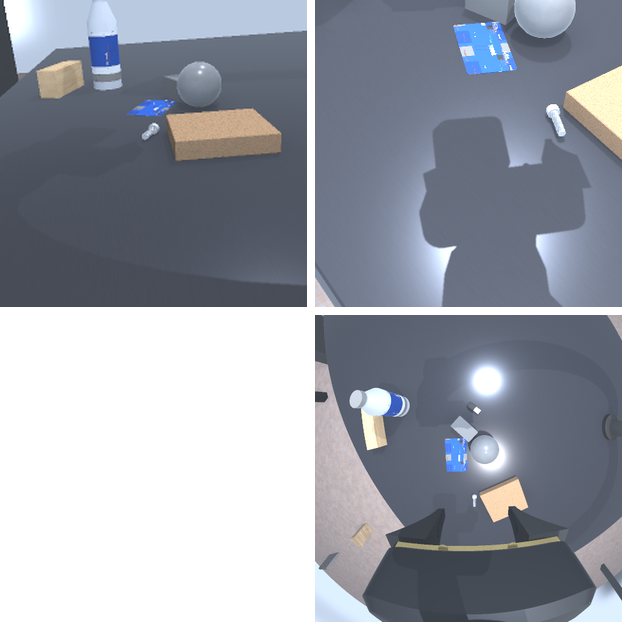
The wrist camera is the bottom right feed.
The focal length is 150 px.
how should u move the fingers to reach the bottle (side, height, depth) Left 0.170 m, up 0.120 m, forward 0.135 m.
Hey, is the hand aimed at the card to within about 0.029 m? (yes/no) No.
Left/right offset of the box @ (504, 498) with respect to the end effector? Right 0.078 m.
how much do we translate the arm in the plane normal to the approach direction to target the block @ (464, 428) Left 0.023 m, up 0.060 m.
So is the ball left of the fingers, or right of them? Right.
The plug is the target. How far do I shift sideways and vertically to align? Left 0.002 m, up 0.110 m.
